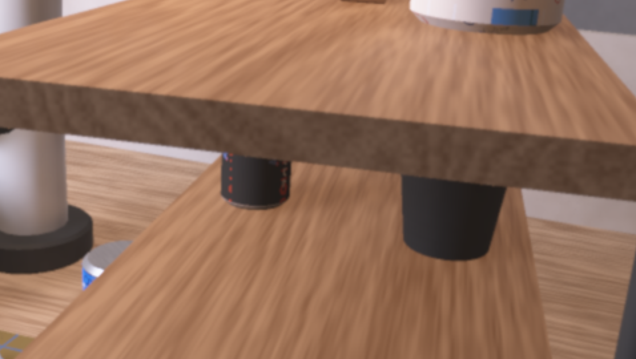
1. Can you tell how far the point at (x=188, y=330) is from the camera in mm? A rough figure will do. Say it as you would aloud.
Four hundred twenty-three millimetres
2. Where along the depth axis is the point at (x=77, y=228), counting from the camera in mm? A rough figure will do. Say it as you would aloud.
Eight hundred seventy-eight millimetres
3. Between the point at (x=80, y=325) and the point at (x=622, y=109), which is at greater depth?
The point at (x=80, y=325)
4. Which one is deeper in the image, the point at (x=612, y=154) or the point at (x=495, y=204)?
The point at (x=495, y=204)
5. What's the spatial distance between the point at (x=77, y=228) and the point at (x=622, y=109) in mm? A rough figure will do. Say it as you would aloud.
Seven hundred thirteen millimetres
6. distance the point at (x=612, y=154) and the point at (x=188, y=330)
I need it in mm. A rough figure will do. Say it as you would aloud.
Two hundred fifty-nine millimetres
